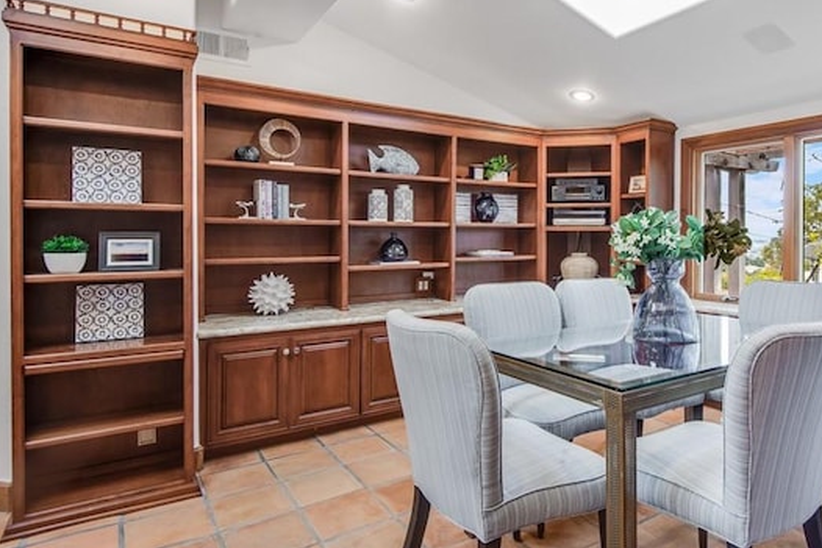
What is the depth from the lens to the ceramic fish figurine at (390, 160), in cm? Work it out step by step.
Edges: (367, 158), (418, 163)
Real span across the view ≈ 38.0 cm
Span in the image = sqrt((418 - 367)^2 + (163 - 158)^2) = 51 px
Focal length ≈ 530 px
Depth = focal length * real span / span in the image = 530 * 38.0 / 51 = 394.9 cm
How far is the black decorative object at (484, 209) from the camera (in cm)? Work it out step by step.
Edges: (486, 192), (486, 222)
Real span across the view ≈ 25.8 cm
Span in the image = 222 - 192 = 30 px
Depth = focal length * real span / span in the image = 530 * 25.8 / 30 = 455.8 cm
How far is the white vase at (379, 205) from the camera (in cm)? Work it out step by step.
Edges: (378, 188), (377, 221)
Real span across the view ≈ 24.6 cm
Span in the image = sqrt((378 - 377)^2 + (221 - 188)^2) = 33 px
Depth = focal length * real span / span in the image = 530 * 24.6 / 33 = 395.1 cm
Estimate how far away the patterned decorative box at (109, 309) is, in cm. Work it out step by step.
Edges: (74, 313), (144, 313)
Real span across the view ≈ 34.2 cm
Span in the image = 144 - 74 = 70 px
Depth = focal length * real span / span in the image = 530 * 34.2 / 70 = 258.9 cm
